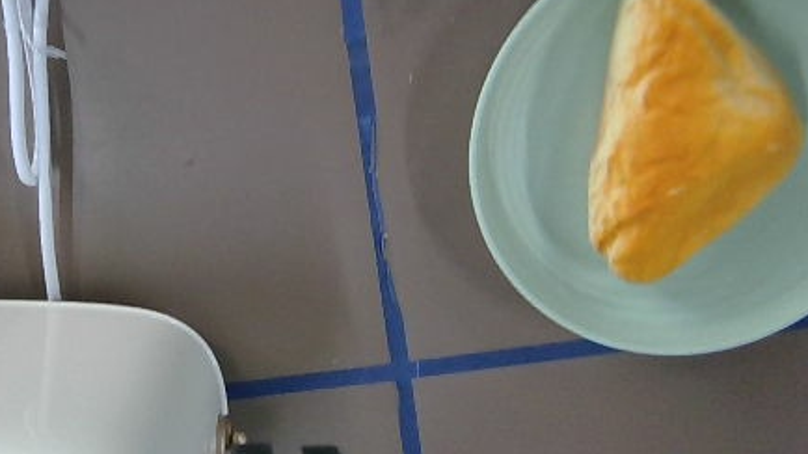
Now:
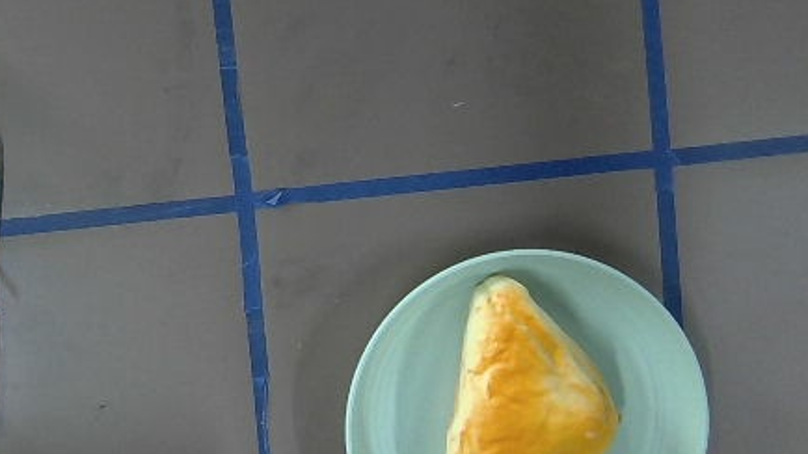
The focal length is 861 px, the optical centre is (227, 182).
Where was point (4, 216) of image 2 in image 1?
out of view
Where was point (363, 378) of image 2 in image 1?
[488, 108]
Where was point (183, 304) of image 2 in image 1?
[272, 37]
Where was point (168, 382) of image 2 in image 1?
[261, 129]
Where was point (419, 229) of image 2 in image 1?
out of view
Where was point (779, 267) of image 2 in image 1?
out of view
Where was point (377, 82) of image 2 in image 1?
out of view
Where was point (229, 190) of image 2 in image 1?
out of view
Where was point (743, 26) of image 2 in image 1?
out of view
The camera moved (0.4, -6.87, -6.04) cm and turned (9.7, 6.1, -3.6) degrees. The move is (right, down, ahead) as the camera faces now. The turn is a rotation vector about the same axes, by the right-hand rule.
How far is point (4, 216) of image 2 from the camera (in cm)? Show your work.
Same point in image 1: out of view, so can't triangulate
Estimated depth ≈ 48.8 cm
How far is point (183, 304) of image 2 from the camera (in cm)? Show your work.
Same point in image 1: (272, 37)
Lens distortion: small
Without the rotation = (272, 37) rotated by (-9.7, -6.1, 3.6) degrees = (184, 184)
Parallax in y = 184 - 304 = -120 px
Pixels from centre = 184 - 182 = 2 px
Depth = (focal length * move down - pixels from centre * move ahead) / parallax = (861 * (-6.87) - 2 * (-6.04)) / (-120) = (-5915.07 - (-12.08)) / (-120) = -5902.99 / (-120) = 49.2 cm
